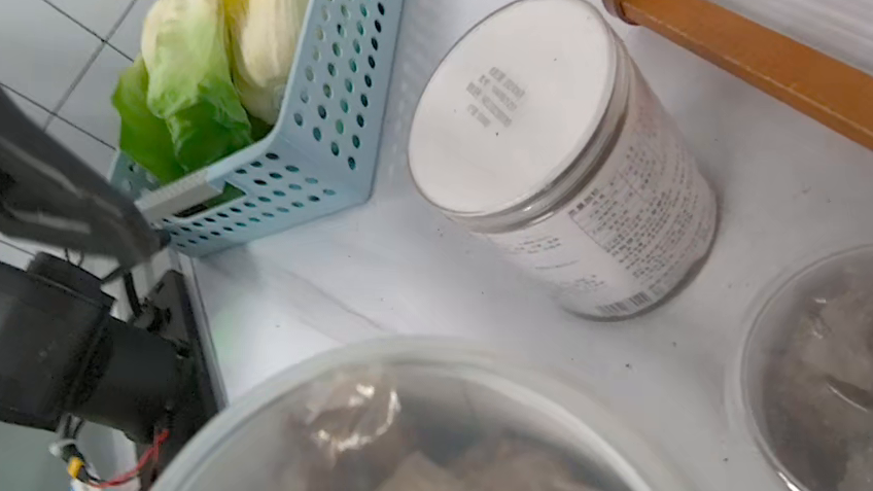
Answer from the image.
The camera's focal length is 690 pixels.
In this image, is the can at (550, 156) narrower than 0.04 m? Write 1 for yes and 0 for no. 0
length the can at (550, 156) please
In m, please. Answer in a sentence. Measured along its longest side, the can at (550, 156) is about 0.124 m.
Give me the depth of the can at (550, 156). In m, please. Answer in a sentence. The z-distance from the camera to the can at (550, 156) is 0.221 m.
